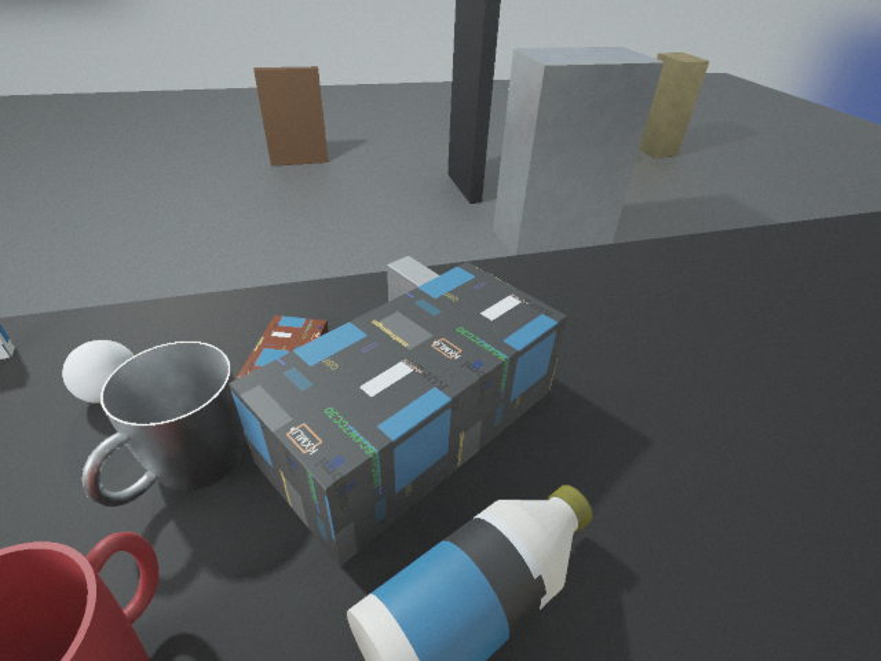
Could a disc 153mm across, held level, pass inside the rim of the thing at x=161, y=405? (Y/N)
N.
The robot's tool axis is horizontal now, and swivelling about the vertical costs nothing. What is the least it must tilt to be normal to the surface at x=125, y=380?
1°.
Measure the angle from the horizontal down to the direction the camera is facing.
39°.
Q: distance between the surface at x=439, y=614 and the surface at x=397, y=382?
152mm.
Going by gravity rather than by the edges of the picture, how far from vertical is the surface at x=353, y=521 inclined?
0°.
